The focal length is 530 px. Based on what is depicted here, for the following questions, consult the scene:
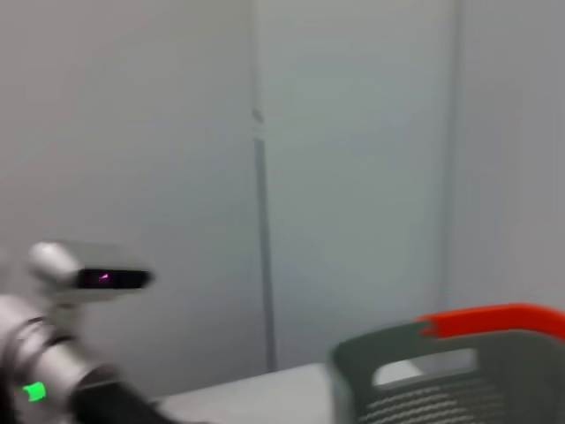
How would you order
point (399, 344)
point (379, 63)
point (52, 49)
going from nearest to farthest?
1. point (399, 344)
2. point (52, 49)
3. point (379, 63)

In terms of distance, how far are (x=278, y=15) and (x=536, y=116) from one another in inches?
14.16

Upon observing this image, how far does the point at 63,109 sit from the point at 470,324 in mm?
546

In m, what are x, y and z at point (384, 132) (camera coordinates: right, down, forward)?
(0.148, -0.127, 0.823)

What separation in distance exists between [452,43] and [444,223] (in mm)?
277

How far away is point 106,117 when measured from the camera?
70.8cm

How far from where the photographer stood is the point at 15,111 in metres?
0.666

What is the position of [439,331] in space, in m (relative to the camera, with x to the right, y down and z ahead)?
(0.146, 0.112, 0.519)

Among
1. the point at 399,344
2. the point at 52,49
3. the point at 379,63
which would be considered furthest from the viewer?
the point at 379,63

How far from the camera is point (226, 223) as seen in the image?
80.9cm

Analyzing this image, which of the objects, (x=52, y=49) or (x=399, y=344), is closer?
(x=399, y=344)

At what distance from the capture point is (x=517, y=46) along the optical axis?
66.9 cm

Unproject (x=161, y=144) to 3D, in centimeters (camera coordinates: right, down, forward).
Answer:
(-17.5, -9.8, 74.3)

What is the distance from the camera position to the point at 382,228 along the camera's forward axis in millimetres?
872

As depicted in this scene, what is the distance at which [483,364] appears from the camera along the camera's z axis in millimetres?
543

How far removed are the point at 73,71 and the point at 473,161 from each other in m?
0.559

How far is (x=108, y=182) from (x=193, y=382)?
349 millimetres

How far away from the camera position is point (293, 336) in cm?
89.2

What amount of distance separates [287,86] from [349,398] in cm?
49.0

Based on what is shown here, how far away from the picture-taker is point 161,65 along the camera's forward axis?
0.714 m

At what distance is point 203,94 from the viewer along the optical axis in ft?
2.434

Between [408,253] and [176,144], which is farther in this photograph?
[408,253]

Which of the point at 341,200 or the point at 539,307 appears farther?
the point at 341,200
